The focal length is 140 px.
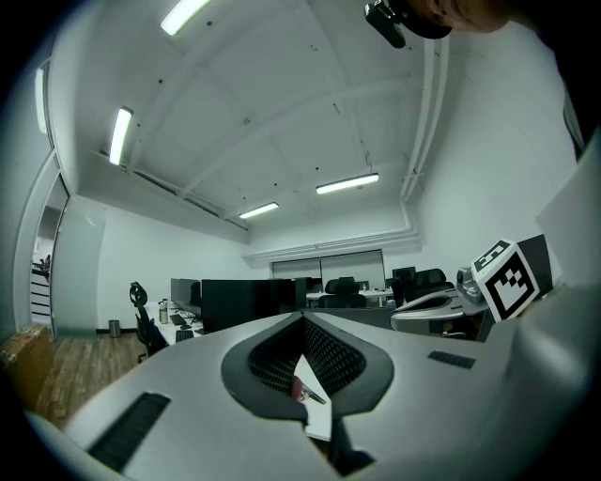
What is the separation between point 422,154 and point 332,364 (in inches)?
115.05

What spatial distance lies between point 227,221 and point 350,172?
401.5 centimetres

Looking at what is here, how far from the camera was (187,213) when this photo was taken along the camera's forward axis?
10.526ft

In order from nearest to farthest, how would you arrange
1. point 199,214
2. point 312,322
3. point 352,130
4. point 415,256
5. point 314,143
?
point 312,322, point 352,130, point 314,143, point 415,256, point 199,214

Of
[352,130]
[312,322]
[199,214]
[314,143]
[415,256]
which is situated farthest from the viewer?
[199,214]

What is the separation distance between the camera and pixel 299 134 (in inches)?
81.63

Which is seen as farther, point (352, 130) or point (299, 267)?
point (299, 267)

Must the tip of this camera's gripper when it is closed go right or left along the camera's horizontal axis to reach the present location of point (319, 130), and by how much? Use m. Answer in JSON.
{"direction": "right", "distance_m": 0.316}

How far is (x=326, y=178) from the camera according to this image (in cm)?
293.3

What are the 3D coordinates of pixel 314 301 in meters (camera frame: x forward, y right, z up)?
(3.562, 0.364, -1.549)

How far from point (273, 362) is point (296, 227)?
13.537 ft

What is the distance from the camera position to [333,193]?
3.44 meters

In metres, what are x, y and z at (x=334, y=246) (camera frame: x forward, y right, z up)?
(3.546, 0.878, -0.110)

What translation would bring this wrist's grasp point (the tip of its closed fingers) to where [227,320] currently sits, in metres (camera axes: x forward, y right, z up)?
(0.668, -0.468, -0.446)

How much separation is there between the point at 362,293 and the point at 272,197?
124.38 inches

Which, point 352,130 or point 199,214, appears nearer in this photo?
point 352,130

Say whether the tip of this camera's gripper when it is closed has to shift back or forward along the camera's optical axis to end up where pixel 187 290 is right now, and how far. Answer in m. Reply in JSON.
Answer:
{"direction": "forward", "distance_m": 1.329}

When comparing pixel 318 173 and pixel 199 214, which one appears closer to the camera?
pixel 318 173

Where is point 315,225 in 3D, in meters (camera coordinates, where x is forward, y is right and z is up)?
(3.905, 0.411, 0.455)

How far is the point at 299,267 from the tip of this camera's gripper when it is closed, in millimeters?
4296

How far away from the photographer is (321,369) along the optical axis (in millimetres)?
79

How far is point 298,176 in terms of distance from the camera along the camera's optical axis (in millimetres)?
3020

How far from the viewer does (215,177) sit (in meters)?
2.83

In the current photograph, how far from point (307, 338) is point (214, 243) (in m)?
4.49

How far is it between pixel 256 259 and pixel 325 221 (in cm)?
263.7

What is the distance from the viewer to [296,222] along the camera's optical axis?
419.5 centimetres

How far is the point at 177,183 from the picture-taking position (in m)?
2.75
